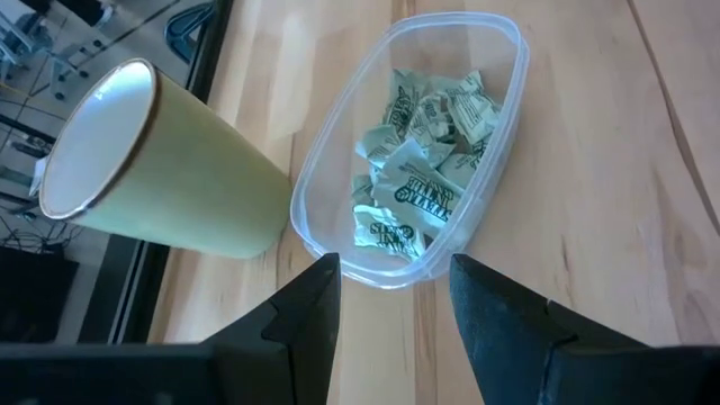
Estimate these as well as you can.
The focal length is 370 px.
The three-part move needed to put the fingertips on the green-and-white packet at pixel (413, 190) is 1.4 cm right, 0.2 cm up and 7.2 cm forward.
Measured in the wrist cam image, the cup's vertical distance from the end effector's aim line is 0.8 cm up.
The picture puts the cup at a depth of 17.5 cm.
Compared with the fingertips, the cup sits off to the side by 11.1 cm left.
